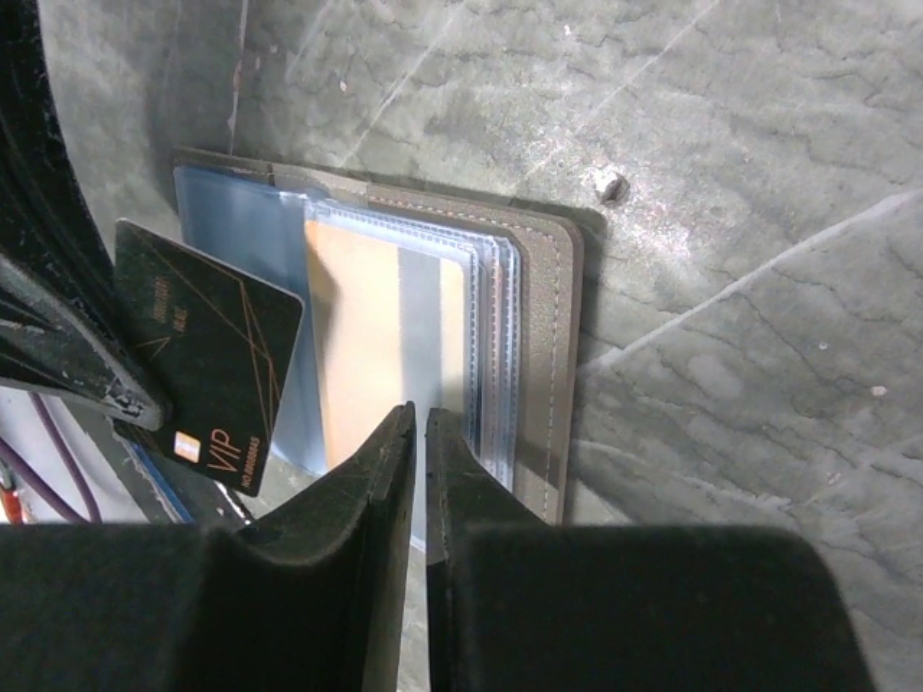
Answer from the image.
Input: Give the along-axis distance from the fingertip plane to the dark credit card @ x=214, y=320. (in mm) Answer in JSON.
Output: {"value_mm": 33}
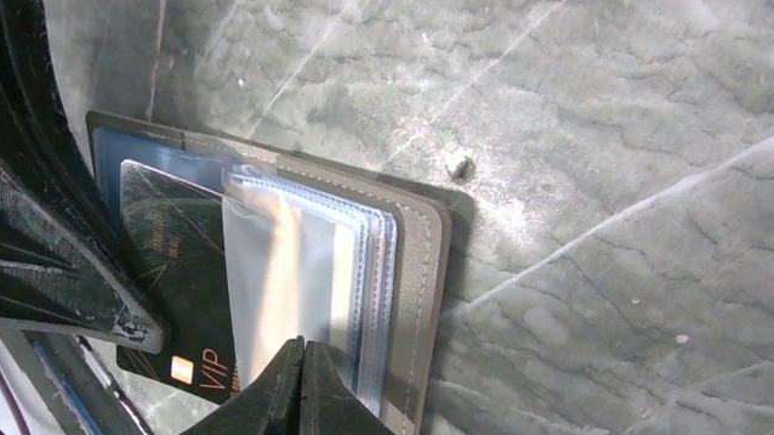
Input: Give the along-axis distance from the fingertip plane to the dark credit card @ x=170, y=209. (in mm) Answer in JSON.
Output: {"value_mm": 55}
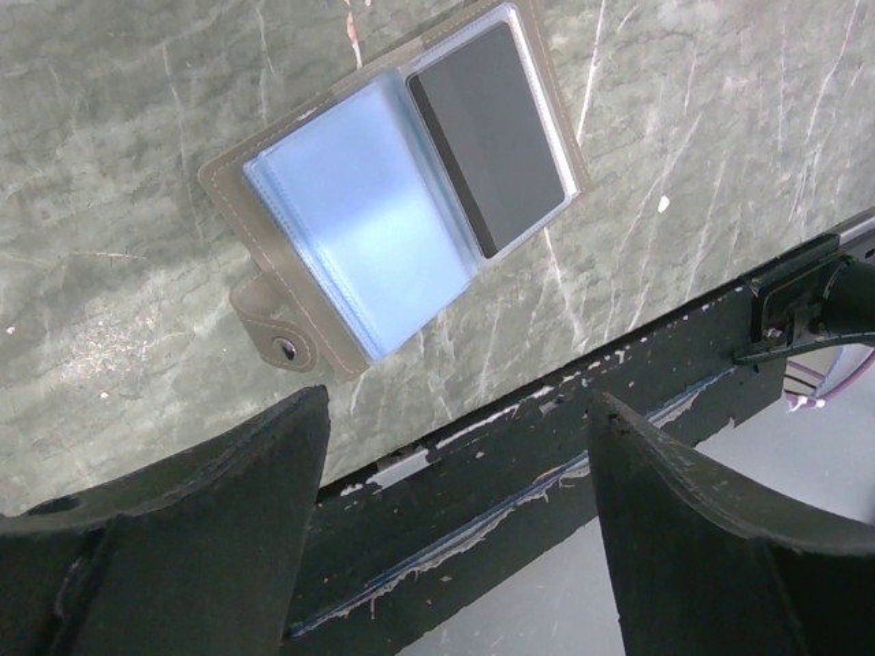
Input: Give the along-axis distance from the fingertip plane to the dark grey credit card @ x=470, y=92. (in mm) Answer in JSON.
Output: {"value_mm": 147}
